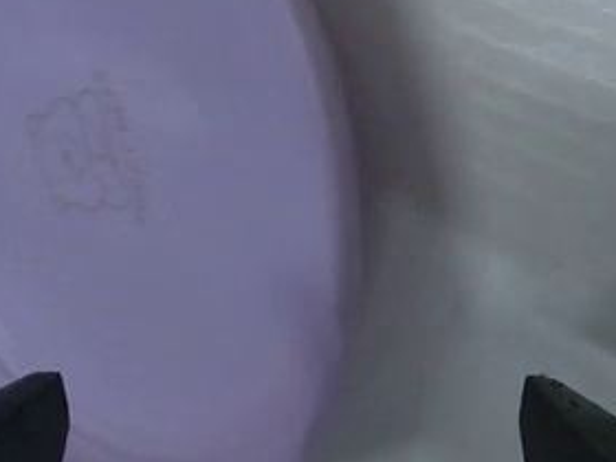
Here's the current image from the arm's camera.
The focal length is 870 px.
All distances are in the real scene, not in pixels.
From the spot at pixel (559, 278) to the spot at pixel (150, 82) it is four inches.
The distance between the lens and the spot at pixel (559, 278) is six inches.
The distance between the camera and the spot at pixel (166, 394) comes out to nine inches.
